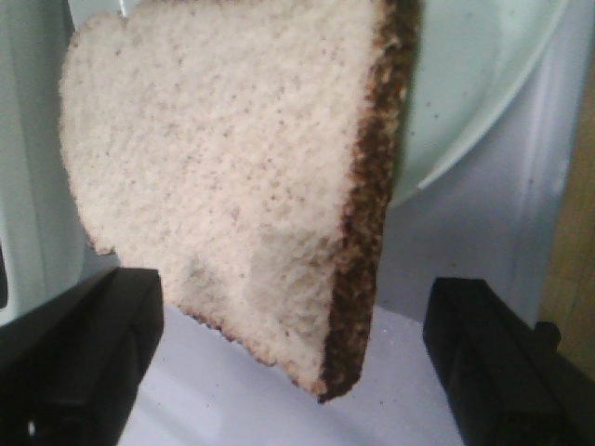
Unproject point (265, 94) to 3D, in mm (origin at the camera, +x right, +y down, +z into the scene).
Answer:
(-9, -29, 124)

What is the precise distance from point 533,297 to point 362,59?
80mm

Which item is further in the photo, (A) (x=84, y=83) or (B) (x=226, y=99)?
(A) (x=84, y=83)

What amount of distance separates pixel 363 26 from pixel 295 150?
3.4cm

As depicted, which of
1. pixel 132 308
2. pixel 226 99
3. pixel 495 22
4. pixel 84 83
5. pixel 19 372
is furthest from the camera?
pixel 84 83

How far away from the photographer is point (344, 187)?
0.355 feet

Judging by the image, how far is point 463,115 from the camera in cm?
11.8

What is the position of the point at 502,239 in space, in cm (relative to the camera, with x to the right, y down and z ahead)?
(5.6, 1.0, 12.7)

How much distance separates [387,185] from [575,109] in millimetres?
49

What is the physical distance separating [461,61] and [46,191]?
0.180m

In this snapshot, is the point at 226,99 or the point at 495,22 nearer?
the point at 495,22

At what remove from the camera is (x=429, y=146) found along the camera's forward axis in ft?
0.410

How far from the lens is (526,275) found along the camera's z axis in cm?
12.5

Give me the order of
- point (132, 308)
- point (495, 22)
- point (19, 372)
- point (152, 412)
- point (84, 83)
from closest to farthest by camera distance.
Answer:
point (19, 372) < point (132, 308) < point (495, 22) < point (84, 83) < point (152, 412)

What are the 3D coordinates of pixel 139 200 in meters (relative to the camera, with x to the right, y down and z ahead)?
(-0.056, -0.001, 0.163)

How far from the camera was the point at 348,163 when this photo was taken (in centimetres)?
10.7

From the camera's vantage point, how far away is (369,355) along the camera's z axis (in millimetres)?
164

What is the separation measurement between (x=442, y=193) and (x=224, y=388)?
0.495 feet

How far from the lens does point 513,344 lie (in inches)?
3.31

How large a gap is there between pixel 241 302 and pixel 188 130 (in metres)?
0.056

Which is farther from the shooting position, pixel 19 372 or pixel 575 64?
pixel 575 64

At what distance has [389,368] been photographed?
0.525ft

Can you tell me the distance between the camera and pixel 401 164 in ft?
0.430
